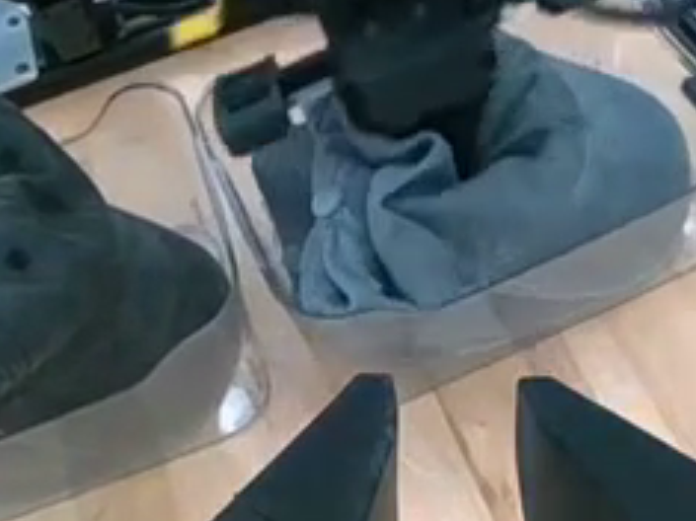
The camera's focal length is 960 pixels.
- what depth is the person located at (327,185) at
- Not in frame
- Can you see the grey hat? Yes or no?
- Yes
